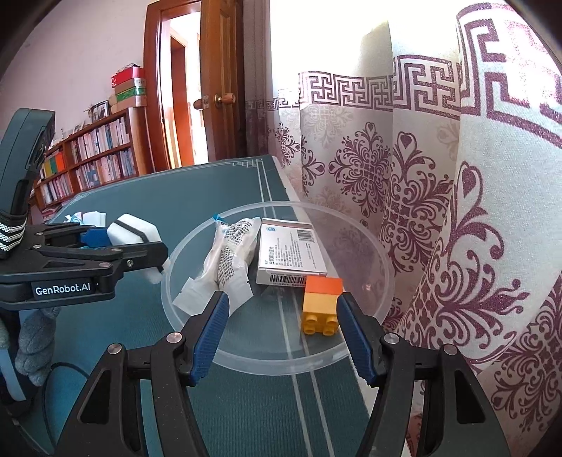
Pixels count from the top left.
From where the picture was taken, pixel (283,239) is about 9.0 inches away.
By my estimate, pixel (379,265) is 7.8 inches from the camera.
Pixel (234,258) appears at a camera distance of 7.4 inches.
distance from pixel (379,265) to pixel (134,100) is roughly 66.8 inches
Along the camera's viewing axis, pixel (259,67) is 32.1 inches out.
By my estimate, pixel (209,187) is 17.6 inches from the camera.
